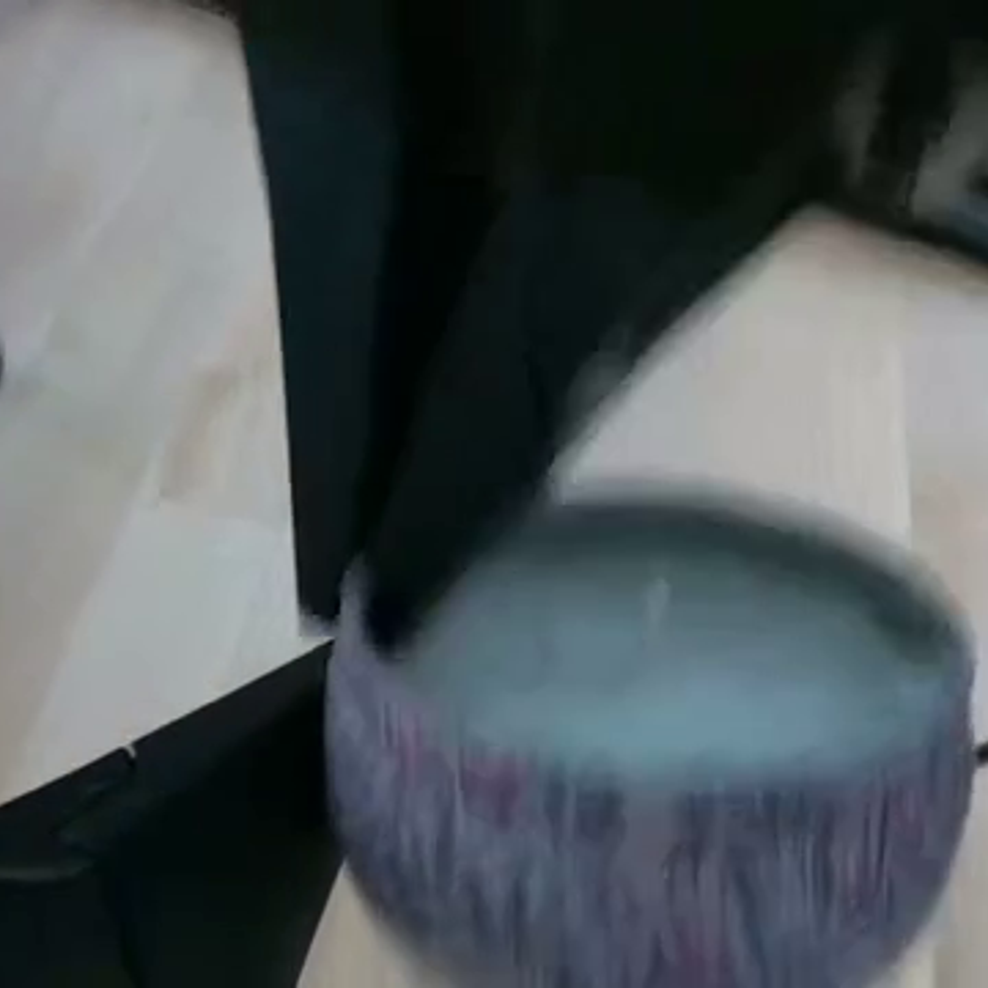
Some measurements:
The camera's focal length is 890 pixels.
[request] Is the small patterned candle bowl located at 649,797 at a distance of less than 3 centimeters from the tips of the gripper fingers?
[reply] no
